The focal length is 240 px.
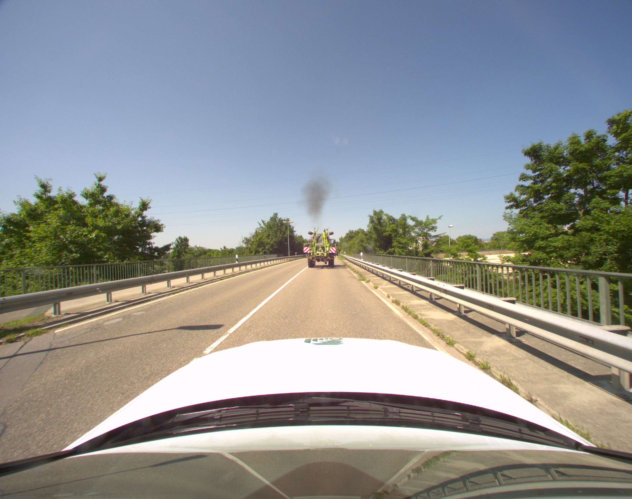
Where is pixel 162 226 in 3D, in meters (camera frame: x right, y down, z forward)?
(-11.64, -1.58, 17.47)

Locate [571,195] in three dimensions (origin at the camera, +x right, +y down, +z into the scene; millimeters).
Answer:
(18404, -3782, 17325)

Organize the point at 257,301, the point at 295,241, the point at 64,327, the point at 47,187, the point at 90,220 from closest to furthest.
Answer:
the point at 64,327 → the point at 257,301 → the point at 90,220 → the point at 47,187 → the point at 295,241

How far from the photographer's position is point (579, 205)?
14686 mm

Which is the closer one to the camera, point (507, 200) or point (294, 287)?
point (294, 287)

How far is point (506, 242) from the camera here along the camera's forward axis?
17675 mm

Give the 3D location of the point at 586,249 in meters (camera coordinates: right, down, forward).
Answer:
(14.85, 0.09, 13.19)

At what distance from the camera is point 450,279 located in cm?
709

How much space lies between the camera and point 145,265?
46.2 ft

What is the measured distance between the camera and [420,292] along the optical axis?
24.5 ft

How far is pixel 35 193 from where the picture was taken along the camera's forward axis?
46.8ft

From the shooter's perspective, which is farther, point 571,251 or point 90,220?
point 571,251

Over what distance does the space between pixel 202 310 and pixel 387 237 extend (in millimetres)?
22282

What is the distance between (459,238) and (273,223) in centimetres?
4227

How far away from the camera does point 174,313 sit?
607cm

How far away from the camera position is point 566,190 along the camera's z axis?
1677cm

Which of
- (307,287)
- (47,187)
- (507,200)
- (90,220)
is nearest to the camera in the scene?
(307,287)

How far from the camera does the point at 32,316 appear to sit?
5.99 meters

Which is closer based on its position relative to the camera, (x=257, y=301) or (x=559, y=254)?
(x=257, y=301)

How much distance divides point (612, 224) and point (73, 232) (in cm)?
2698

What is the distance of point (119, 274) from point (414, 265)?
16.3 m

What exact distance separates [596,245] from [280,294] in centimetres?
1997

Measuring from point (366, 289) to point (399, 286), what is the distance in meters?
1.24
